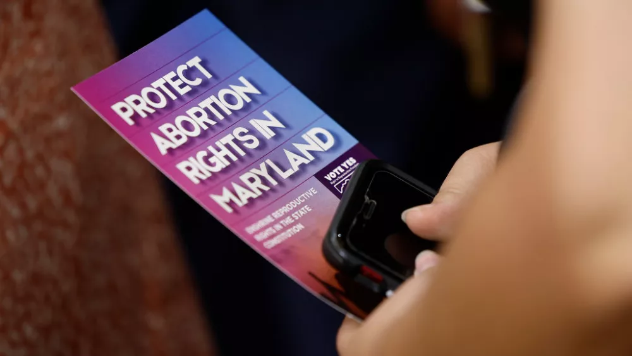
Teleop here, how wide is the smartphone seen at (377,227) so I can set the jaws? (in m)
0.072
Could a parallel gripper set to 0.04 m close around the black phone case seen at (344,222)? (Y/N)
N.
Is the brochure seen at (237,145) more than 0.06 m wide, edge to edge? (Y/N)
Y.
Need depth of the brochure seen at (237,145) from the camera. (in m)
0.555
